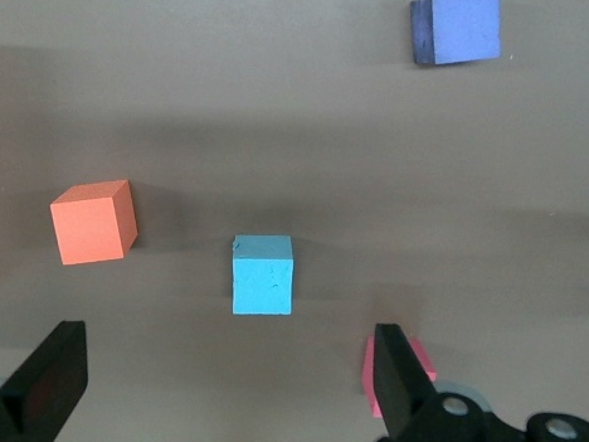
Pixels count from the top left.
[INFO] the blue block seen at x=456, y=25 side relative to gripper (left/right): right
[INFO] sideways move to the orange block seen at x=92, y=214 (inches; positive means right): -5.9
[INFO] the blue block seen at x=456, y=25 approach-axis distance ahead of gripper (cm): 27.4
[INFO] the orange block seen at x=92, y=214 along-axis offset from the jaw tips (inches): 11.4
